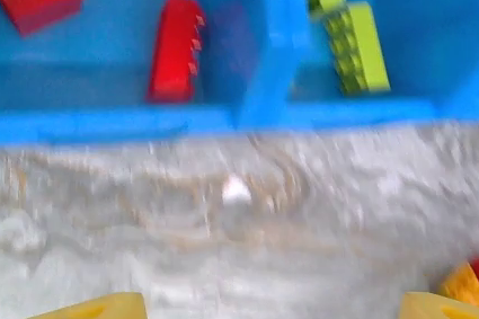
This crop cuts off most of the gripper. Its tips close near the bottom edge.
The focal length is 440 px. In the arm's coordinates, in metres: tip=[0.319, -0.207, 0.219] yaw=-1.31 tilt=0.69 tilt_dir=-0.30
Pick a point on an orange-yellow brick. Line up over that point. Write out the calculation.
Orange-yellow brick: at (461, 285)
Where the gripper would land: (141, 244)
Error right in the picture: about 0.253 m
Error up in the picture: about -0.042 m
Picture right, in the arm's axes = (cos(yaw), sin(yaw)) = (cos(-1.31), sin(-1.31)) = (0.258, -0.966)
Picture up, in the arm's axes = (-sin(yaw), cos(yaw)) = (0.966, 0.258)
Move = error right * picture right + error up * picture up = 0.253 * (0.258, -0.966) + (-0.042) * (0.966, 0.258) = (0.025, -0.255) m
Target = tip + move = (0.319, -0.207) + (0.025, -0.255) = (0.344, -0.462) m
Length of the move = sqrt(0.025^2 + (-0.255)^2) = 0.256 m
Already lined up (within 0.02 m)? 0.256 >= 0.02, so no
